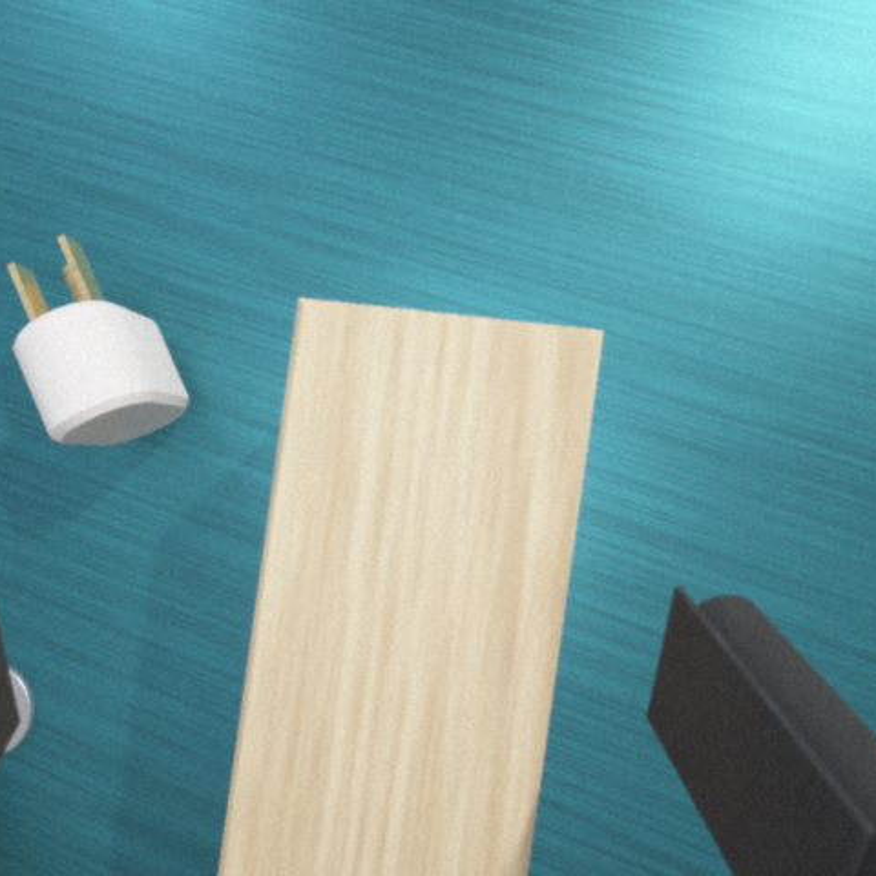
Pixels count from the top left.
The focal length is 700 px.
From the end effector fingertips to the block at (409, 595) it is 1.4 centimeters.
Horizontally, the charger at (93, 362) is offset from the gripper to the left.
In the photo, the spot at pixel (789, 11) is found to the right of the gripper.
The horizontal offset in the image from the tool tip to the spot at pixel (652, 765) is 6.8 centimeters to the right.
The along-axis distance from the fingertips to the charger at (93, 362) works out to 5.6 centimeters.
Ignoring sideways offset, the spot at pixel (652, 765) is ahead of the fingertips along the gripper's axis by 3.7 centimeters.
